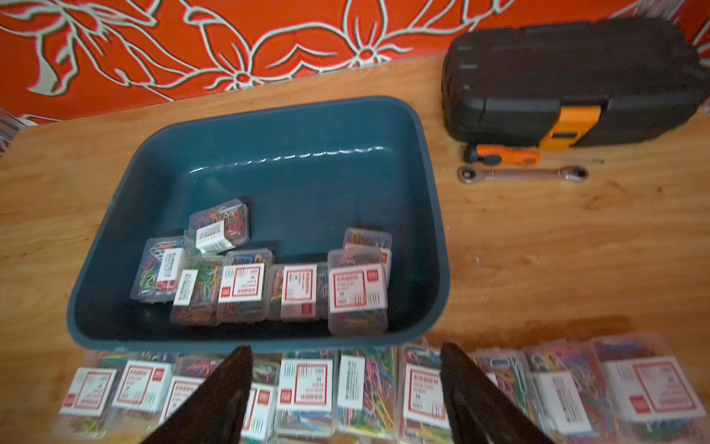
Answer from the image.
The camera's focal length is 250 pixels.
L/R offset from the jaws to the storage box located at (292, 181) (millimetres; positive means right): -79
sideways and up-down TCP shift to the orange latch (millimetres; use signs: + is right and up): [244, 52]
the screwdriver vertical misalignment, end effector frame (millimetres; use signs: + is up): 19
claw tip to the wrench distance (millimetres): 311
sideways offset of the screwdriver from fingertips (millimetres; use signs: + is right): 183
